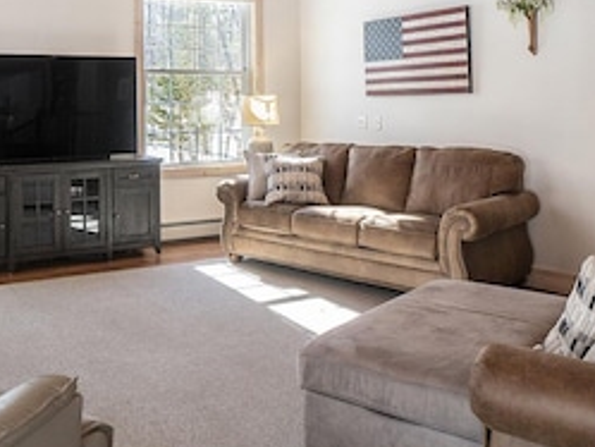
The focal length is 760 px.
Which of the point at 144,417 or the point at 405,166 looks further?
the point at 405,166

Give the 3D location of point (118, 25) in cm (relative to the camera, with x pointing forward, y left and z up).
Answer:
(614, 152, 168)

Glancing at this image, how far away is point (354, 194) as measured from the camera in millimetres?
5917

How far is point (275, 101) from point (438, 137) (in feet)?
5.13

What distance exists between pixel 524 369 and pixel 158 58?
525 cm

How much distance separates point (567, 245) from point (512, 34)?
144 centimetres

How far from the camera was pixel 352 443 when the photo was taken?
2574 mm

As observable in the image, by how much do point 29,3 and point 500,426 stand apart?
5.06m

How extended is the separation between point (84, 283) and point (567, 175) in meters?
3.26

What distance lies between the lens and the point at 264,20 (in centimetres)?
695

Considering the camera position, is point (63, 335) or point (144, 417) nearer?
point (144, 417)

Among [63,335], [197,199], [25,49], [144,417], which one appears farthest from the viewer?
[197,199]

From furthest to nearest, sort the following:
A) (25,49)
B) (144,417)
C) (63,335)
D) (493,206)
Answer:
1. (25,49)
2. (493,206)
3. (63,335)
4. (144,417)

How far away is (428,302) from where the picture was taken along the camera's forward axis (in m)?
3.05

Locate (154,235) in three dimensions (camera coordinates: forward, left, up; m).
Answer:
(6.12, 1.17, -0.09)

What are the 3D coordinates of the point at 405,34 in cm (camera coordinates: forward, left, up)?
(600, -84, 151)

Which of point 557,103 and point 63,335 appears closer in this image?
point 63,335

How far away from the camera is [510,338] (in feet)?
8.56

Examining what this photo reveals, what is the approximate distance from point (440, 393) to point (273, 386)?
4.12ft

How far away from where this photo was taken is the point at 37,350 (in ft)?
12.6

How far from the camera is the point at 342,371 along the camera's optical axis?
256 cm

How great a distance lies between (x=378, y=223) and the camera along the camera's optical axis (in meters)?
5.06

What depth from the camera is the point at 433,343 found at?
259cm
